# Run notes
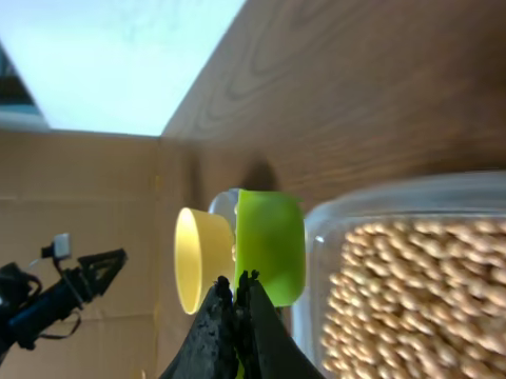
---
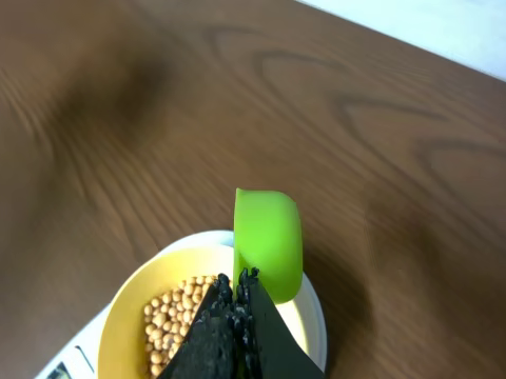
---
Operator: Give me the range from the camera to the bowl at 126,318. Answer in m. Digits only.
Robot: 0.210
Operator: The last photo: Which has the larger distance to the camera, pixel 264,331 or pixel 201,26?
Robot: pixel 201,26
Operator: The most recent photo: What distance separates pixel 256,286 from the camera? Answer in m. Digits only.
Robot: 0.089
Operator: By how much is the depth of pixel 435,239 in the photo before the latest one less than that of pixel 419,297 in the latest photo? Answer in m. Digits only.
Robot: 0.117
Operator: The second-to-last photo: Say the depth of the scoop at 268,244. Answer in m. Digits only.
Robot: 0.113
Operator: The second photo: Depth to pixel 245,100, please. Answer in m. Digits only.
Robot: 0.371
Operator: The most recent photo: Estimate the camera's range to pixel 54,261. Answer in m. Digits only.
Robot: 0.316
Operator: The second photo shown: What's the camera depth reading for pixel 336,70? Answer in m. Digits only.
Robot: 0.370
